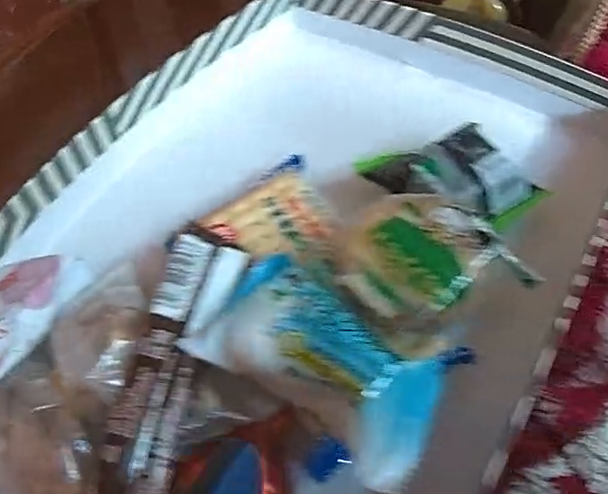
Q: Which is the more distant of the spot at (20, 251) and the spot at (534, 115)? Answer in a sentence.
A: Of the spot at (20, 251) and the spot at (534, 115), the more remote from the camera is the spot at (534, 115).
Q: Which is the more distant of the spot at (301, 343) and the spot at (92, 174)? Answer in a sentence.
A: Of the spot at (301, 343) and the spot at (92, 174), the more remote from the camera is the spot at (92, 174).
Q: Which is the more distant of the spot at (294, 232) and the spot at (293, 11)? Answer in a sentence.
A: Of the spot at (294, 232) and the spot at (293, 11), the more remote from the camera is the spot at (293, 11).
Q: The spot at (327, 159) and the spot at (301, 343): distance? Answer in a sentence.
A: Taking depth into account, the spot at (327, 159) and the spot at (301, 343) are 12.9 cm apart.
